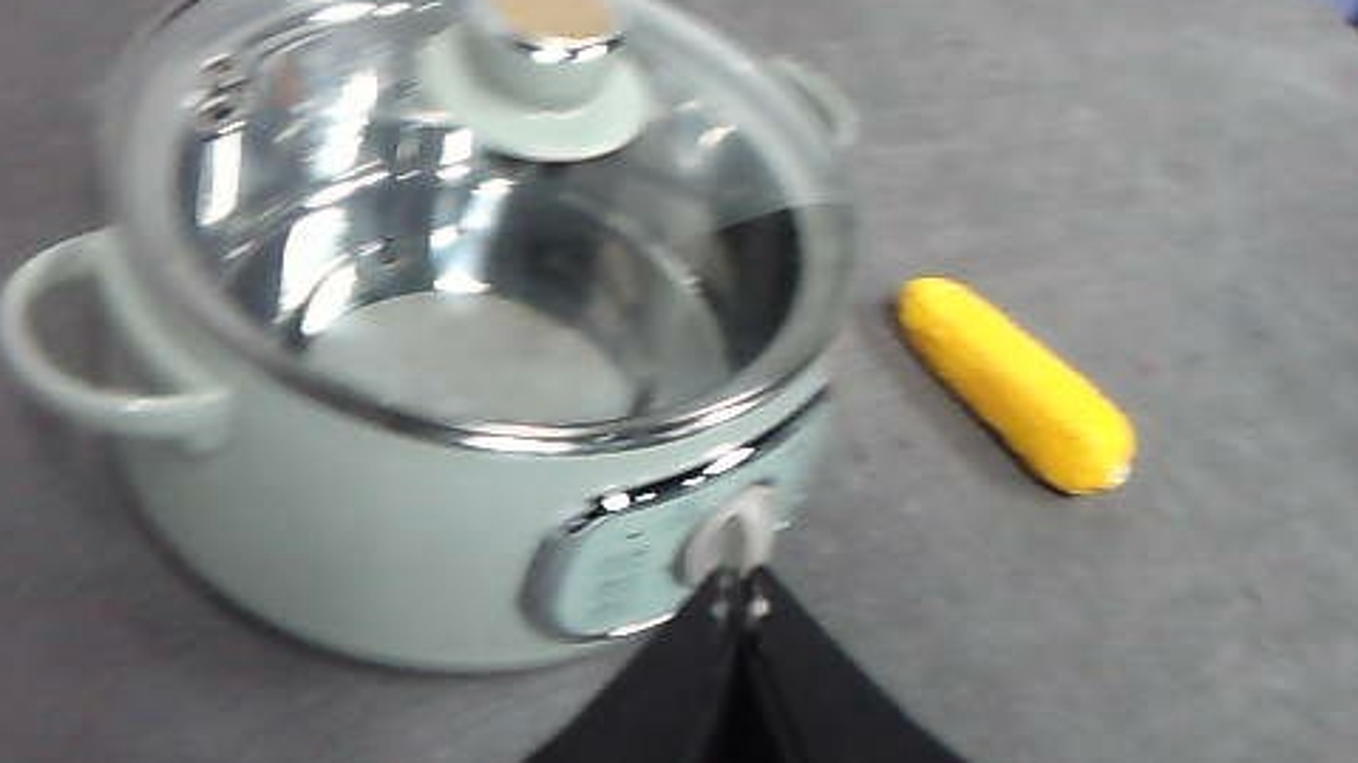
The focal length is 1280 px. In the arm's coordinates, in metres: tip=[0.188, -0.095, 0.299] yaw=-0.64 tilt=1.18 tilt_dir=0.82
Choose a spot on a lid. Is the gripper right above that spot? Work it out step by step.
Lid: pixel (477, 194)
Going straight down, the gripper lands: below the picture
Gap right in the picture: about -0.051 m
Gap up in the picture: about 0.330 m
Picture right, in the arm's axes = (cos(yaw), sin(yaw)) = (cos(-0.64), sin(-0.64)) = (0.802, -0.597)
Picture up, in the arm's axes = (-sin(yaw), cos(yaw)) = (0.597, 0.802)
Move = gap right * picture right + gap up * picture up = -0.051 * (0.802, -0.597) + 0.330 * (0.597, 0.802) = (0.156, 0.295) m
Target = tip + move = (0.188, -0.095) + (0.156, 0.295) = (0.344, 0.200) m
Length of the move = sqrt(0.156^2 + 0.295^2) = 0.334 m
Lined up (within 0.02 m)? 0.334 >= 0.02, so no
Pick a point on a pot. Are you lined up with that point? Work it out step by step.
Pot: pixel (460, 435)
Going straight down, the gripper lands: below the picture
Gap right in the picture: about -0.036 m
Gap up in the picture: about 0.153 m
Picture right, in the arm's axes = (cos(yaw), sin(yaw)) = (cos(-0.64), sin(-0.64)) = (0.802, -0.597)
Picture up, in the arm's axes = (-sin(yaw), cos(yaw)) = (0.597, 0.802)
Move = gap right * picture right + gap up * picture up = -0.036 * (0.802, -0.597) + 0.153 * (0.597, 0.802) = (0.062, 0.144) m
Target = tip + move = (0.188, -0.095) + (0.062, 0.144) = (0.250, 0.049) m
Length of the move = sqrt(0.062^2 + 0.144^2) = 0.157 m
Lined up (within 0.02 m)? 0.157 >= 0.02, so no
